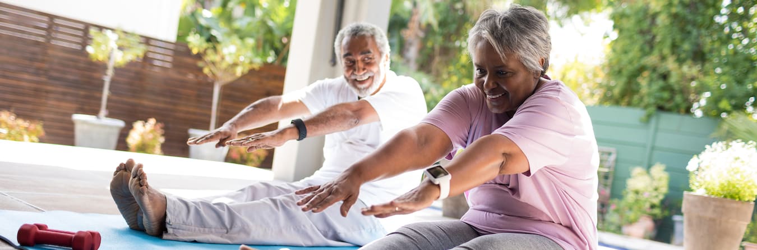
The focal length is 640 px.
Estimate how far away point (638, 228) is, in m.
6.488
